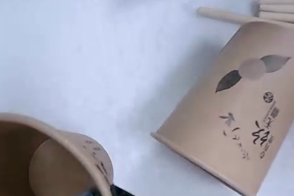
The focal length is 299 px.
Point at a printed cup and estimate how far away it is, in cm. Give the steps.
Location: (243, 107)
Opposite edges: (203, 168), (293, 30)
Span in pixels = √((293 − 203)² + (168 − 30)²) = 165 px
True span ≈ 8.5 cm
Depth = focal length × true span ÷ span in pixels = 299 × 8.5 ÷ 165 = 15.4 cm
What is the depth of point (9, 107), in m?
0.252
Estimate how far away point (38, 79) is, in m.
0.243
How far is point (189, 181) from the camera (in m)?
0.213
